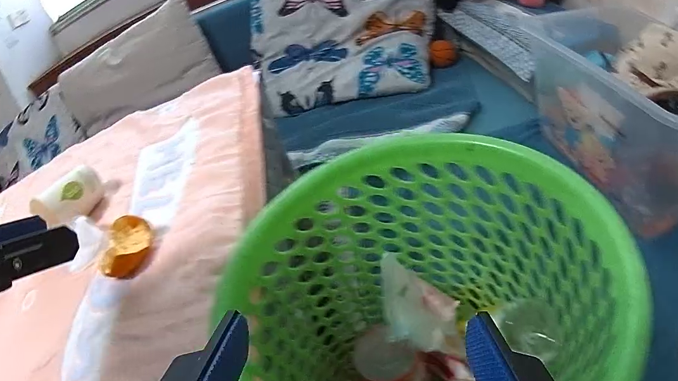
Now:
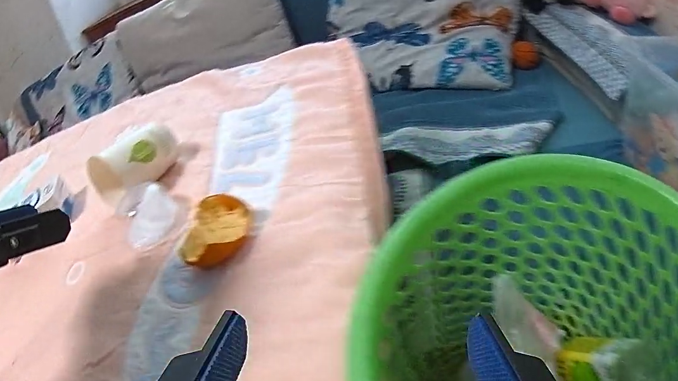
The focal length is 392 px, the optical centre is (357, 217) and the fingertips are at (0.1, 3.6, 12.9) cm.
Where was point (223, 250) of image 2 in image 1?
[131, 261]
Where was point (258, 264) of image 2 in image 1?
[157, 268]
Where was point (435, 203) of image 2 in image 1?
[300, 190]
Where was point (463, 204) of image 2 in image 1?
[334, 187]
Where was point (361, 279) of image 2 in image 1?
[228, 266]
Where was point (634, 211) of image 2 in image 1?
[518, 183]
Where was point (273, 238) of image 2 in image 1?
[169, 246]
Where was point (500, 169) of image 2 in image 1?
[375, 150]
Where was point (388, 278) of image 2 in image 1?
[250, 262]
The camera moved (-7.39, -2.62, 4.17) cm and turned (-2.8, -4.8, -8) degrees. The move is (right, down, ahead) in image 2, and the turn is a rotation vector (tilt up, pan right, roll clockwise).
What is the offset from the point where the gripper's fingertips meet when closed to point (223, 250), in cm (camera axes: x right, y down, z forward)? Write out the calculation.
In image 1: (131, 261)
Lens distortion: too large to triangulate
Depth by eye: about 26.0 cm
Right of the camera: about -9.2 cm
Down from the camera: about 2.3 cm
From the fingertips = (right, down, depth) - fingertips = (-9.2, 2.3, 26.0) - (0.1, 3.6, 12.9) = (-9.3, -1.3, 13.1) cm
Between the fingers? no
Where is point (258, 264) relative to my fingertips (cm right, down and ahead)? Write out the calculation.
In image 1: (157, 268)
Lens distortion: too large to triangulate
Depth by eye: about 26.1 cm
Right of the camera = (x - centre x) * depth / focal length = (258 - 357) * 26.1 / 392 = -6.6 cm
Down from the camera = (y - centre y) * depth / focal length = (264 - 217) * 26.1 / 392 = 3.1 cm
From the fingertips = (right, down, depth) - fingertips = (-6.6, 3.1, 26.1) - (0.1, 3.6, 12.9) = (-6.7, -0.5, 13.2) cm
Between the fingers? no
